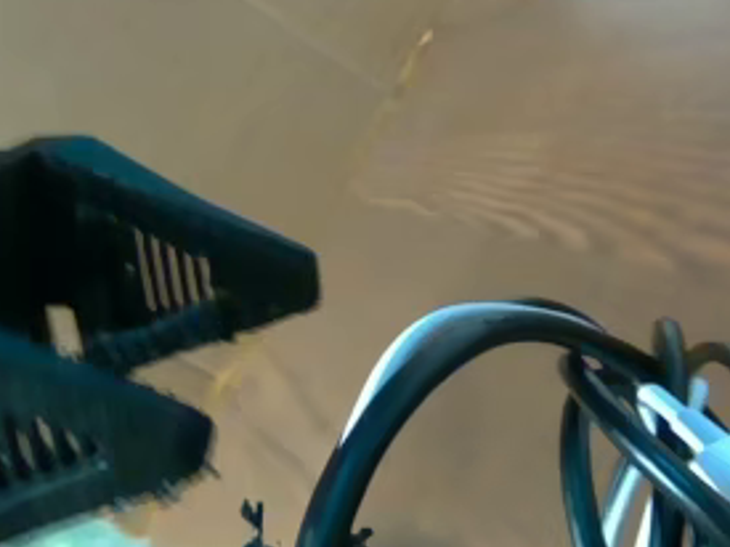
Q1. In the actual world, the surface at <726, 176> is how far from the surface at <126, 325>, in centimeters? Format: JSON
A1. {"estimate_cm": 34.1}

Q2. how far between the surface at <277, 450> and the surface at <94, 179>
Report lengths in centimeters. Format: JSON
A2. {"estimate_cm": 57.8}

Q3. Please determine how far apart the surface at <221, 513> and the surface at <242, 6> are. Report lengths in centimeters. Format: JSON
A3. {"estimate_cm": 52.6}

